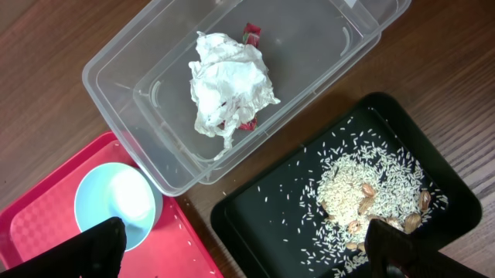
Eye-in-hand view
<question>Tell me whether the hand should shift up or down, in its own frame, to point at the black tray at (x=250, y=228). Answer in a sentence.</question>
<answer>To aim directly at the black tray at (x=250, y=228), the end effector must shift, in its own frame, down.</answer>
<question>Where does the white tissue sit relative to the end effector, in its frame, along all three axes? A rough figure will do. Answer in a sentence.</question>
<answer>I'd say 2 centimeters left, 0 centimeters up and 24 centimeters forward.</answer>
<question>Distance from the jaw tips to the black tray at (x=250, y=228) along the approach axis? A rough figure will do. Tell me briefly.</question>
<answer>19 centimeters in the pointing direction.</answer>
